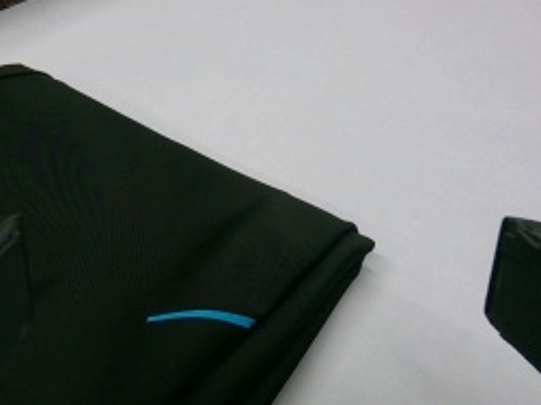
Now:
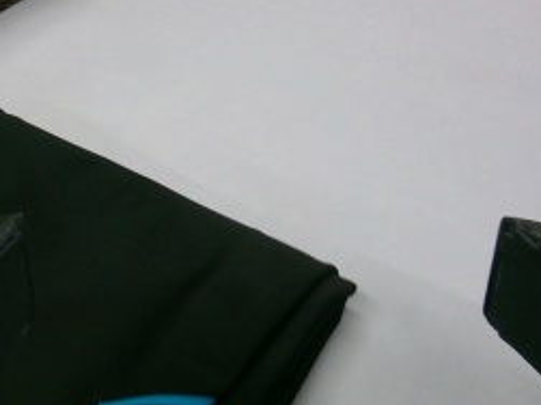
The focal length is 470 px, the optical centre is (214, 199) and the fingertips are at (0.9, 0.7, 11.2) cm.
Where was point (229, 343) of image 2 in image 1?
[265, 277]
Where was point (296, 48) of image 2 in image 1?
[316, 50]
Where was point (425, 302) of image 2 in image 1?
[434, 264]
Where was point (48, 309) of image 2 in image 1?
[93, 242]
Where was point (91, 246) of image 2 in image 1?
[132, 195]
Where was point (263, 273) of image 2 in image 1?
[293, 224]
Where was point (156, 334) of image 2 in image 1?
[198, 266]
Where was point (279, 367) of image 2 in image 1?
[308, 301]
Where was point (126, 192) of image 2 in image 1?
[163, 155]
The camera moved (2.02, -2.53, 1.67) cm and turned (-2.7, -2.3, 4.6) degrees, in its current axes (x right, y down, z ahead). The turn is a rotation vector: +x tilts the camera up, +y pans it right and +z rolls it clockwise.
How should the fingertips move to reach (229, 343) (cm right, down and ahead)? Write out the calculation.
In image 1: (265, 277)
Lens distortion: small
Without the rotation = (265, 277) rotated by (2.7, 2.3, -4.6) degrees = (289, 250)
Disparity in y = 250 - 343 = -93 px
Pixels from centre = 250 - 199 = 51 px
Depth = (focal length × move down - pixels from centre × move ahead) / disparity = (470 × (-2.53) - 51 × 1.67) / (-93) = (-1189.1 - 85.17) / (-93) = -1274.27 / (-93) = 13.7 cm
Right of the camera = (x - centre x) × depth / focal length = (229 - 214) × 13.7 / 470 = 0.4 cm
Down from the camera = (y - centre y) × depth / focal length = (343 - 199) × 13.7 / 470 = 4.2 cm
Offset = (right, down, depth) - fingertips = (0.4, 4.2, 13.7) - (0.9, 0.7, 11.2) = (-0.5, 3.5, 2.5) cm
Between the fingers? no
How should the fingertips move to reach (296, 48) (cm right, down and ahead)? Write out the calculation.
In image 1: (316, 50)
Lens distortion: small
Without the rotation = (316, 50) rotated by (2.7, 2.3, -4.6) degrees = (324, 15)
Disparity in y = 15 - 48 = -33 px
Pixels from centre = 15 - 199 = -184 px
Depth = (focal length × move down - pixels from centre × move ahead) / disparity = (470 × (-2.53) - (-184) × 1.67) / (-33) = (-1189.1 - (-307.28)) / (-33) = -881.82 / (-33) = 26.7 cm
Right of the camera = (x - centre x) × depth / focal length = (296 - 214) × 26.7 / 470 = 4.7 cm
Down from the camera = (y - centre y) × depth / focal length = (48 - 199) × 26.7 / 470 = -8.6 cm
Offset = (right, down, depth) - fingertips = (4.7, -8.6, 26.7) - (0.9, 0.7, 11.2) = (3.8, -9.3, 15.5) cm
Between the fingers? no
